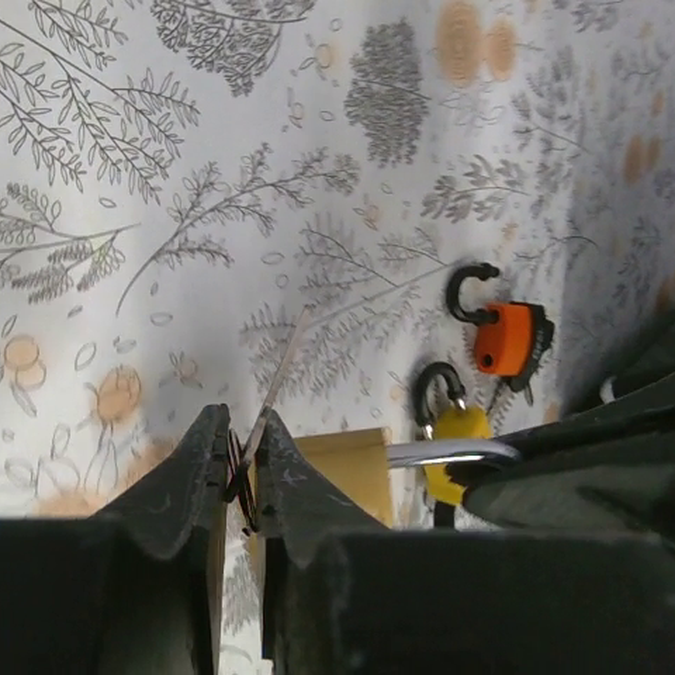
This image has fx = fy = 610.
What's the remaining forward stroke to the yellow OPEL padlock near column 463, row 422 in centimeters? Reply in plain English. Along where the gripper points, the separation between its tips and the yellow OPEL padlock near column 463, row 422 is 10.3 cm.
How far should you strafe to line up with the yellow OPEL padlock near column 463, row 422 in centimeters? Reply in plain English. The lateral offset of the yellow OPEL padlock near column 463, row 422 from the gripper fingertips is 12.3 cm right.
